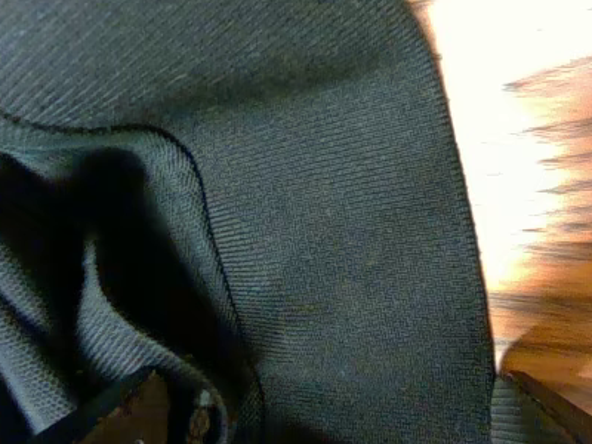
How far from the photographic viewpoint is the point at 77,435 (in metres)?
0.068

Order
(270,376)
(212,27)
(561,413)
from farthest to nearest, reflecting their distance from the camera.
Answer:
(270,376), (212,27), (561,413)

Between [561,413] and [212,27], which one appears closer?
[561,413]

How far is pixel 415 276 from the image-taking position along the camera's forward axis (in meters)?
0.096

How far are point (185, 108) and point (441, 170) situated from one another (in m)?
0.052

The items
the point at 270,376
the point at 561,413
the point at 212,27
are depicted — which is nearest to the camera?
the point at 561,413

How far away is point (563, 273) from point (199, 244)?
0.244 ft

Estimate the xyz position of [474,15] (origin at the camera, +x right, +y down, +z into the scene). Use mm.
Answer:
(32, -37, 83)

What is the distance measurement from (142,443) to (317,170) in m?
0.060

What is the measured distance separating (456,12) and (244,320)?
76mm

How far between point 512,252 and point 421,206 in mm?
19

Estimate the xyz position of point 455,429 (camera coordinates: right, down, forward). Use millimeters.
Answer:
(34, 44, 99)

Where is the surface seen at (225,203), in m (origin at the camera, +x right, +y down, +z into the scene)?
(-0.015, -0.004, 0.105)

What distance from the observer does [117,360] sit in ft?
0.312

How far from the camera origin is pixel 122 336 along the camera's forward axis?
9.5 centimetres

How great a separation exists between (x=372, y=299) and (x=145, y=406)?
0.155 feet

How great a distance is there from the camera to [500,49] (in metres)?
0.082

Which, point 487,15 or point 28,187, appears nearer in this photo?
point 487,15

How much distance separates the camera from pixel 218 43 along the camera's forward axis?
0.091 meters

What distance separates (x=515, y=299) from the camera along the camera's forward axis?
9.0cm

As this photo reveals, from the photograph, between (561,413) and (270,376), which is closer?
(561,413)

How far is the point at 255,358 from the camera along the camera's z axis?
0.111 meters

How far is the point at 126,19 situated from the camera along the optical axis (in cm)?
8.8
